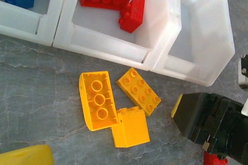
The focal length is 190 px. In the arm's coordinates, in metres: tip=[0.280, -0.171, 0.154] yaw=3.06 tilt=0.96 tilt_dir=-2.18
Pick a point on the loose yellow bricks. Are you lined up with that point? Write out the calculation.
Loose yellow bricks: at (131, 128)
Going straight down, the gripper lands at: (69, 151)
Error right in the image ≈ 0.056 m
Error up in the image ≈ 0.025 m
Image right, in the arm's axes = (cos(yaw), sin(yaw)) = (cos(3.06), sin(3.06)) = (-0.997, 0.082)
Image up, in the arm's axes = (-sin(yaw), cos(yaw)) = (-0.082, -0.997)
Move = error right × image right + error up × image up = 0.056 × (-0.997, 0.082) + 0.025 × (-0.082, -0.997) = (-0.058, -0.020) m
New position = tip + move = (0.280, -0.171) + (-0.058, -0.020) = (0.222, -0.191) m
Distance to move = √((-0.058)² + (-0.020)²) = 0.061 m
Lined up (within 0.02 m)? 0.061 ≥ 0.02, so no
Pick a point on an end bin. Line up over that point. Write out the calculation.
End bin: at (220, 28)
Going straight down, the gripper lands at: (69, 151)
Error right in the image ≈ 0.195 m
Error up in the image ≈ 0.188 m
Image right, in the arm's axes = (cos(yaw), sin(yaw)) = (cos(3.06), sin(3.06)) = (-0.997, 0.082)
Image up, in the arm's axes = (-sin(yaw), cos(yaw)) = (-0.082, -0.997)
Move = error right × image right + error up × image up = 0.195 × (-0.997, 0.082) + 0.188 × (-0.082, -0.997) = (-0.210, -0.171) m
New position = tip + move = (0.280, -0.171) + (-0.210, -0.171) = (0.070, -0.342) m
Distance to move = √((-0.210)² + (-0.171)²) = 0.271 m
Lined up to begin with (within 0.02 m)? 0.271 ≥ 0.02, so no
